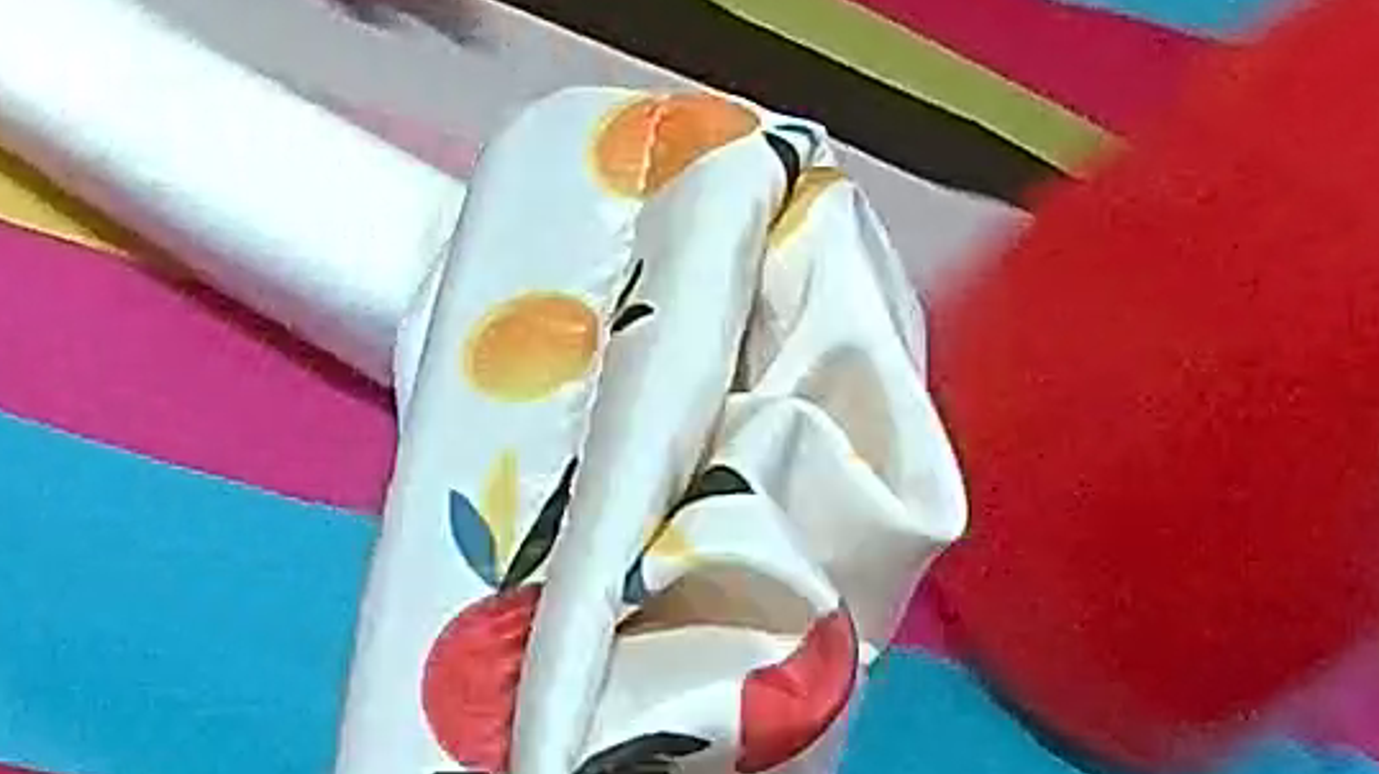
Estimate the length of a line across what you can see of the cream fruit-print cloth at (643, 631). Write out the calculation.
Real size ≈ 4.2 cm
Endpoints: (364, 587), (865, 667)
Size in the image = √((865 - 364)² + (667 - 587)²) = 507 px
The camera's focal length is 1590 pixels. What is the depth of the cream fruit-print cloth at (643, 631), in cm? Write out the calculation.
Distance = focal length × real size / size in the image = 1590 × 4.2 / 507 = 13.2 cm
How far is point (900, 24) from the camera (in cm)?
51.3
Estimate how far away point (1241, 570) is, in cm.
28.9
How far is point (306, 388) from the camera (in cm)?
29.1
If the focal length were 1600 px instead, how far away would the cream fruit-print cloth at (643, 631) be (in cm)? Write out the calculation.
Distance = focal length × real size / size in the image = 1600 × 4.2 / 507 = 13.3 cm
